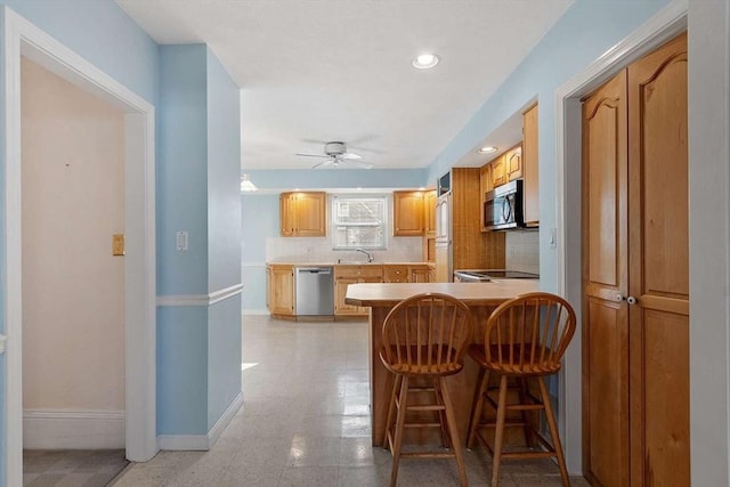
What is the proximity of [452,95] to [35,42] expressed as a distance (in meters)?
2.54

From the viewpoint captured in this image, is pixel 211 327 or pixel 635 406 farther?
pixel 211 327

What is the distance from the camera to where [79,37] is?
1560mm

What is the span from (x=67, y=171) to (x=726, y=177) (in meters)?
2.93

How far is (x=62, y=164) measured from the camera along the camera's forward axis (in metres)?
2.22

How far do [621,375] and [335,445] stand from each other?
1.54 metres

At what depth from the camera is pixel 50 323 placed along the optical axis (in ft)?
7.31

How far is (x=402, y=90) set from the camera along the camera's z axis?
2861 millimetres

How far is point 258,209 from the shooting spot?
20.9ft

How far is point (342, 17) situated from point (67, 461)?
2861 mm

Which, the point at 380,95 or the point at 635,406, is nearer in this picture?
the point at 635,406

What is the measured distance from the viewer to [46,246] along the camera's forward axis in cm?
223

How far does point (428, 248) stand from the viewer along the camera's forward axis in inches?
238

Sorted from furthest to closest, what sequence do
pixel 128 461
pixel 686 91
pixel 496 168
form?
pixel 496 168 → pixel 128 461 → pixel 686 91

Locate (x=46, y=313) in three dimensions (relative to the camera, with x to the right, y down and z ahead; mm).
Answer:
(-1932, 422, 2227)

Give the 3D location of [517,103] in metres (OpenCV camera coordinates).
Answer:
(1.01, -0.93, 2.44)

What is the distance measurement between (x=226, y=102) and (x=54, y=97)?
970 mm

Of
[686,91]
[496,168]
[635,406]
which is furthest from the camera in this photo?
[496,168]

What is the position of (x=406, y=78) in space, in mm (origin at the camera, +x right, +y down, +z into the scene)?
(299, -1190, 2643)

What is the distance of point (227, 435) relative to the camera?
2309 mm

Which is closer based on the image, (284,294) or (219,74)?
(219,74)

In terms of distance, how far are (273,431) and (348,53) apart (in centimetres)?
243

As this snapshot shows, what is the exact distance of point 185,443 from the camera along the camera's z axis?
2141mm
